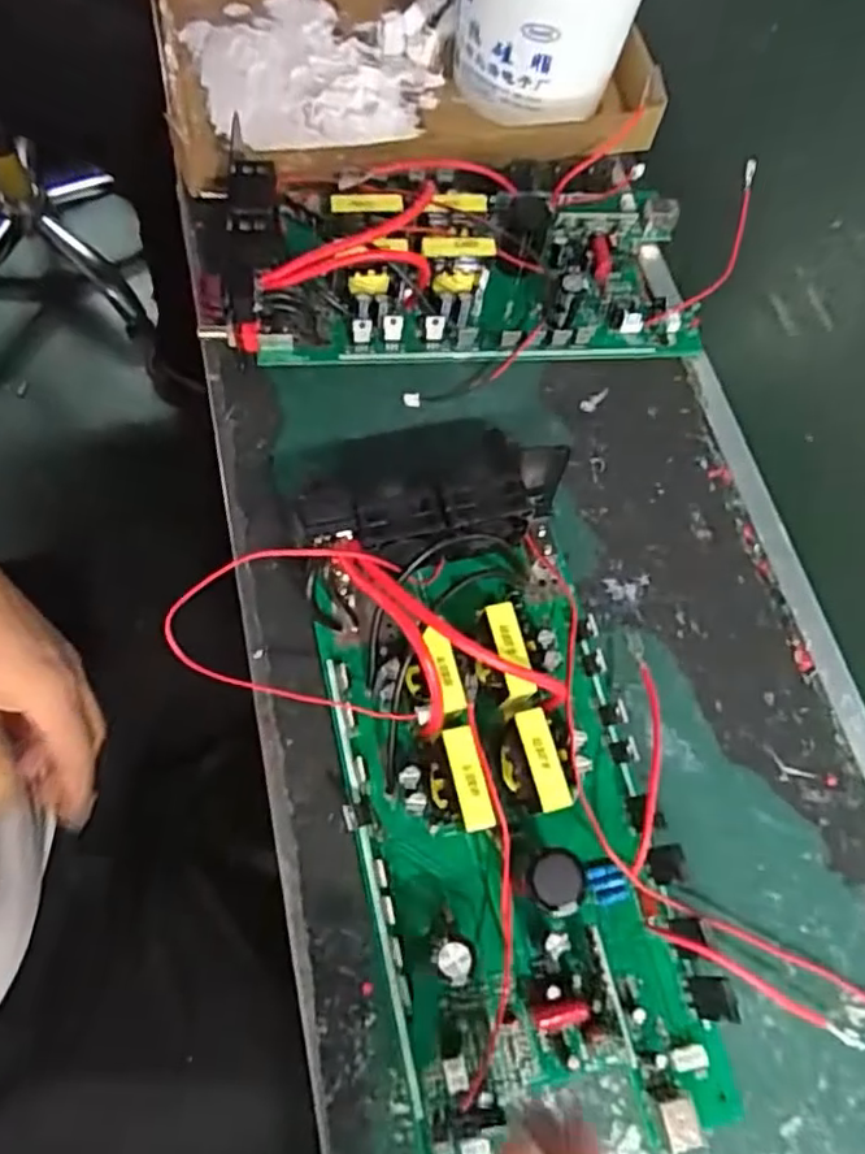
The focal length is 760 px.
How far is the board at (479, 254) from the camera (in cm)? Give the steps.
Edges: (200, 276), (733, 276)
True size ~ 30.6 cm
Size in pixels = 733 - 200 = 533 px
Distance from the camera = focal length * true size / size in pixels = 760 * 30.6 / 533 = 43.6 cm
